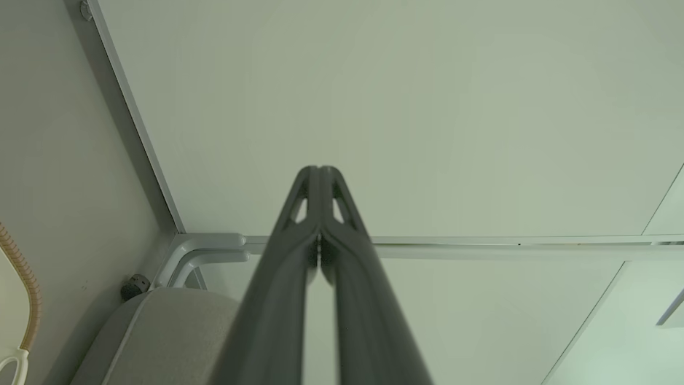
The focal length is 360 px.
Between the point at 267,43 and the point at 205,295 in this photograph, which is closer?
the point at 267,43

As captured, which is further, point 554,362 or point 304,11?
point 554,362

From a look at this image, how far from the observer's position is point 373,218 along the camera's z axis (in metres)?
0.875

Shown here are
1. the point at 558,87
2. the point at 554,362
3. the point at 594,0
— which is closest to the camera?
the point at 594,0

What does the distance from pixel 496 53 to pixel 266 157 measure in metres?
0.479

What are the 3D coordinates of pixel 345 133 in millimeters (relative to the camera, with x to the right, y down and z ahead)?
(8, -121, 715)

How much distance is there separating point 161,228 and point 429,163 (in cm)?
71.7

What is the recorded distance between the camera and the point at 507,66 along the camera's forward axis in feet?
2.022

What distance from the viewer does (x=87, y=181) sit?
647mm

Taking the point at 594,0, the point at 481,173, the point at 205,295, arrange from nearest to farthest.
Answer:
the point at 594,0, the point at 205,295, the point at 481,173

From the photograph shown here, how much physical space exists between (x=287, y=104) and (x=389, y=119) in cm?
20.1

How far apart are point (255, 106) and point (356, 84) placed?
0.201 metres

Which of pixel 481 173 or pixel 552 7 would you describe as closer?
pixel 552 7

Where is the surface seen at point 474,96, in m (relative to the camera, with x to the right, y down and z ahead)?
(0.243, -0.177, 0.658)

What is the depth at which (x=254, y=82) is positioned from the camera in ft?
2.098

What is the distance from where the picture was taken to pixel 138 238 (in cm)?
83.5

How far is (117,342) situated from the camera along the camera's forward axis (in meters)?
0.613

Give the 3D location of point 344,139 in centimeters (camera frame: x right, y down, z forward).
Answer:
(0.6, -11.0, 72.5)

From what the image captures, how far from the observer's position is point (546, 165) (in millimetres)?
758

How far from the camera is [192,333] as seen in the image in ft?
2.064

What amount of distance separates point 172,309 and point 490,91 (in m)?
0.714

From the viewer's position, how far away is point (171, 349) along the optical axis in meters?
0.603

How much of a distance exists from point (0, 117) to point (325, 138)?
0.541 m
